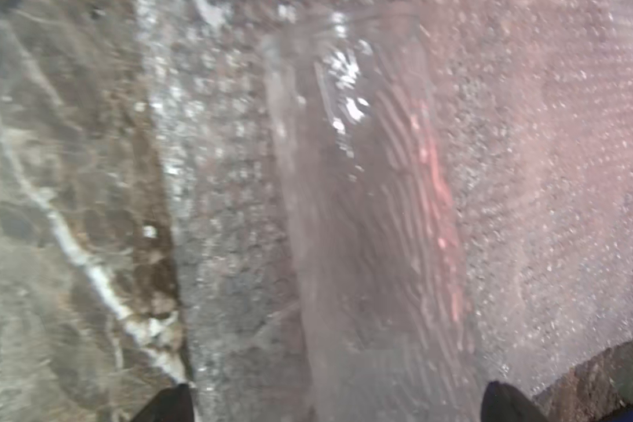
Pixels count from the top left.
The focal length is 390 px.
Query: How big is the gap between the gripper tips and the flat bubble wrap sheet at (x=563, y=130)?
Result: It measures 0.289 metres.
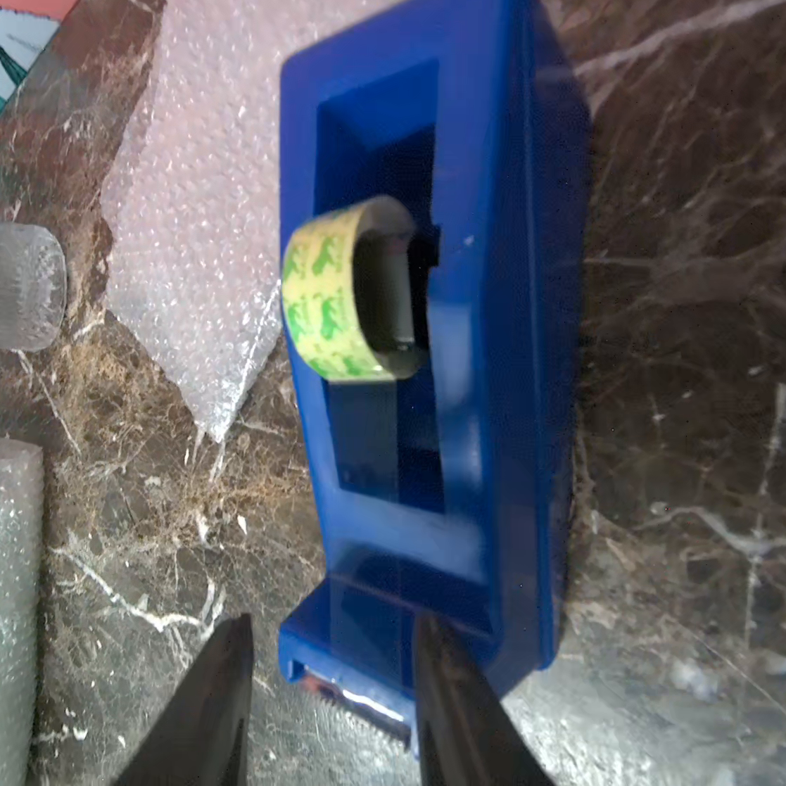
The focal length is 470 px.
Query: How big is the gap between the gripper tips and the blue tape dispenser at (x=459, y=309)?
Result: It measures 0.067 metres.
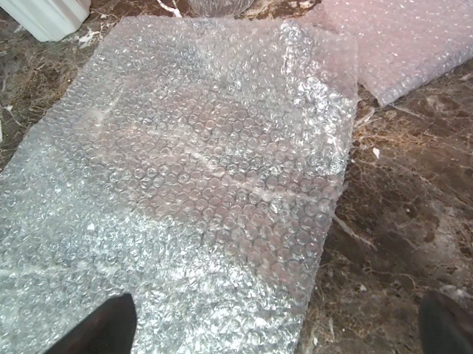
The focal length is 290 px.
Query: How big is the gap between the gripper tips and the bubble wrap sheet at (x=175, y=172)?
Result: It measures 0.181 metres.
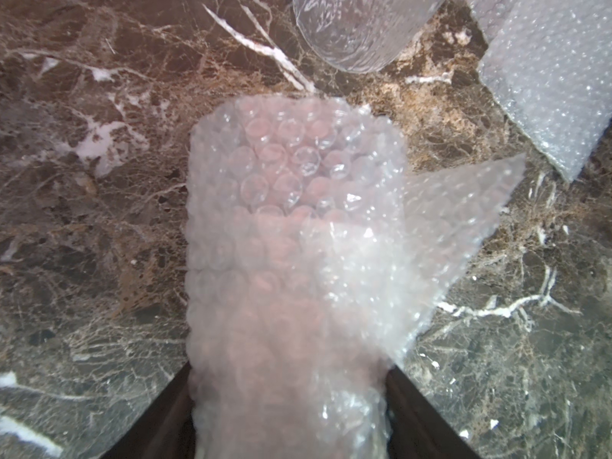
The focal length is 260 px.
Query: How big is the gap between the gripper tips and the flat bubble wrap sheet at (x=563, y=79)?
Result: It measures 0.304 metres.
